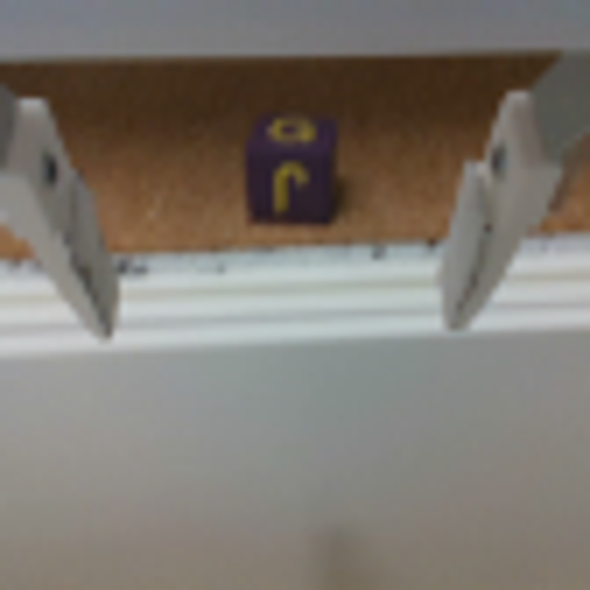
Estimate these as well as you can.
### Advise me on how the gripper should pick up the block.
Center the open jaws around the block, then close them gently on its opposite sides.

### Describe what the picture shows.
A small dark purple cube with yellow markings sits on a brown, cork-like surface beyond a white ridged edge, with two pale gripper jaws open on either side of the view.

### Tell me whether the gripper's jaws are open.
Yes, they're open.

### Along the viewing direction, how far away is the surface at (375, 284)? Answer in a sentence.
The range from the camera to the surface at (375, 284) is 27.2 cm.

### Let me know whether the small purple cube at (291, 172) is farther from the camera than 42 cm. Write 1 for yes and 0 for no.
0

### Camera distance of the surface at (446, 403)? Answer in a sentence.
The camera is separated from the surface at (446, 403) by 29.3 cm.

